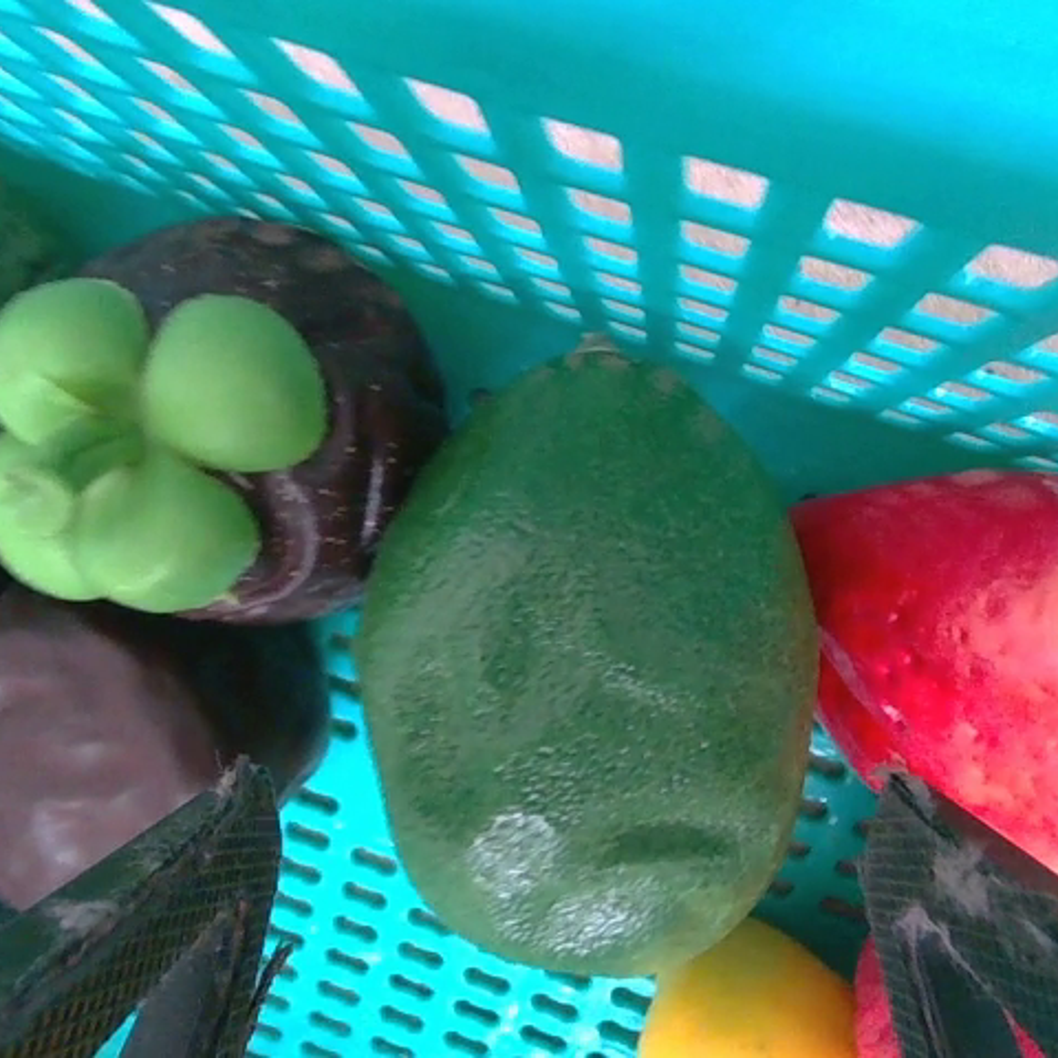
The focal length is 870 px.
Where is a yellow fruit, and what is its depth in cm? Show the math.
Position in the image: (754, 997)
Opposite edges: (657, 988), (849, 988)
Span in pixels = 849 - 657 = 192 px
Real span: about 3.4 cm
Distance = focal length * real span / span in pixels = 870 * 3.4 / 192 = 15.4 cm
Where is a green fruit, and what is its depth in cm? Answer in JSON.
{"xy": [587, 649], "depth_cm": 9.5}
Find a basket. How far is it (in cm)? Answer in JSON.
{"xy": [951, 232], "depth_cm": 5.7}
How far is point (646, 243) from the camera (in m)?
0.08
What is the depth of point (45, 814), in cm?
12.9
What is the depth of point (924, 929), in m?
0.08
